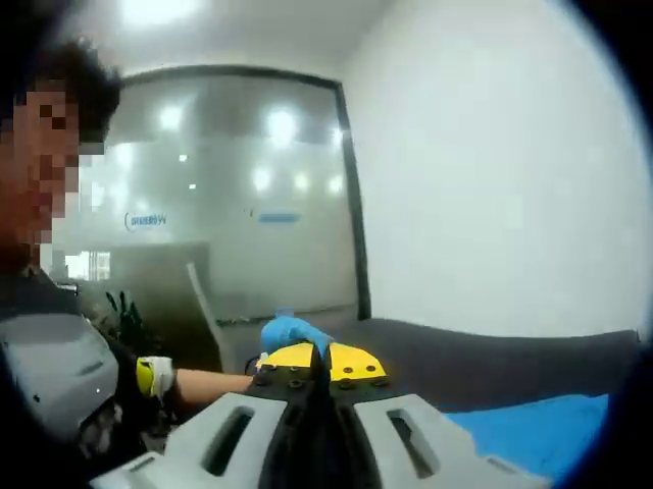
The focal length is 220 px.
- depth order the point at (x=330, y=76) vs the point at (x=266, y=63) - farther: the point at (x=330, y=76)
- the point at (x=366, y=387) / the point at (x=330, y=76) distance: 167.4 cm
- depth diff the point at (x=222, y=365) - the point at (x=150, y=295): 10.7 cm
- the point at (x=179, y=139) range from camera: 80.9 cm
- the point at (x=381, y=329) z distance from camera: 81.1 cm
- real distance the point at (x=381, y=329) to the point at (x=179, y=139): 131.7 cm
- sensor-to-point at (x=366, y=387) distance: 6.5 cm
